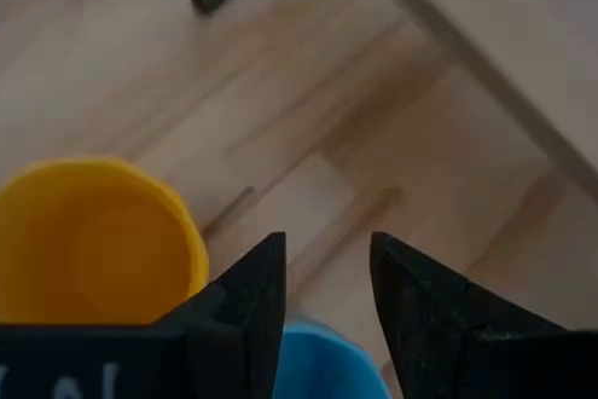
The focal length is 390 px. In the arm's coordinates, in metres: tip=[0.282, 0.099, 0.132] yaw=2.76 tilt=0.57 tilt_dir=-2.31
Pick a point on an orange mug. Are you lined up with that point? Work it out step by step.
Orange mug: pixel (73, 244)
Going straight down, the gripper lands at: (267, 255)
Gap right in the picture ≈ -0.107 m
Gap up in the picture ≈ 0.004 m
Picture right, in the arm's axes = (cos(yaw), sin(yaw)) = (cos(2.76), sin(2.76)) = (-0.928, 0.372)
Picture up, in the arm's axes = (-sin(yaw), cos(yaw)) = (-0.372, -0.928)
Move = gap right × picture right + gap up × picture up = -0.107 × (-0.928, 0.372) + 0.004 × (-0.372, -0.928) = (0.098, -0.044) m
New position = tip + move = (0.282, 0.099) + (0.098, -0.044) = (0.380, 0.055) m
Length of the move = √(0.098² + (-0.044)²) = 0.107 m
Lined up (within 0.02 m)? 0.107 ≥ 0.02, so no
